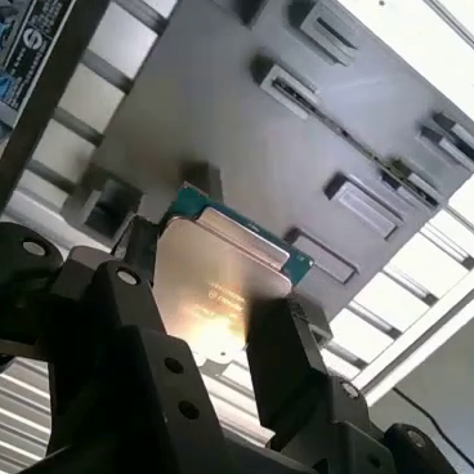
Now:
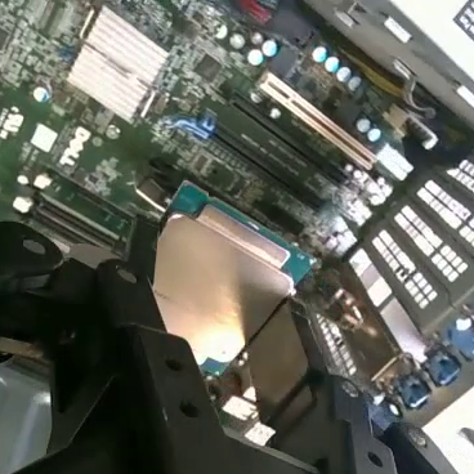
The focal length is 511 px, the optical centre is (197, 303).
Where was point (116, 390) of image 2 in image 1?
on the gripper
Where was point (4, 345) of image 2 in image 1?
on the gripper
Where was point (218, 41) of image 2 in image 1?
out of view
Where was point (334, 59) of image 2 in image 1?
out of view
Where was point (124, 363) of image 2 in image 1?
on the gripper
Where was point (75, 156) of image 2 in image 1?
out of view
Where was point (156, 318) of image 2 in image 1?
on the gripper
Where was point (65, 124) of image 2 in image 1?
out of view
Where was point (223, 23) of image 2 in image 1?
out of view
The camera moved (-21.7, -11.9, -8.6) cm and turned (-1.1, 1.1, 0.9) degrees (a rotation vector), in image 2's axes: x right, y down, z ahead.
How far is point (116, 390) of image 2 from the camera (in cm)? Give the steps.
Match in image 1: it moves with the camera, so can't triangulate
Depth ≈ 8.8 cm
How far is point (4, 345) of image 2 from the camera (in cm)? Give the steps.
Match in image 1: it moves with the camera, so can't triangulate
Depth ≈ 9.9 cm
